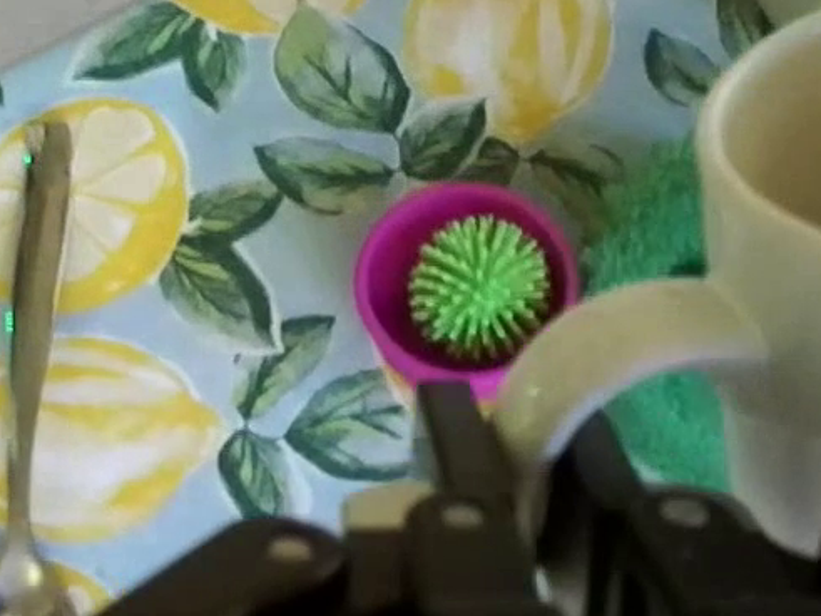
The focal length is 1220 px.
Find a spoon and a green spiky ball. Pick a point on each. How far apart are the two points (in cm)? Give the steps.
Spoon: at (19, 613), depth ≈ 31.9 cm
Green spiky ball: at (479, 278), depth ≈ 32.8 cm
Offset across the image ≈ 15.0 cm
Depth offset = 32.8 - 31.9 = 0.9 cm
Straight-line distance = √(offset across the image² + depth offset²) = √(15.0² + 0.9²) = 15.0 cm
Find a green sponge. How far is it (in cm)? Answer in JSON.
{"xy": [651, 245], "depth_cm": 32.2}
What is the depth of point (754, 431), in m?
0.147
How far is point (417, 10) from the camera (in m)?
0.408
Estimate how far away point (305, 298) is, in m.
0.366
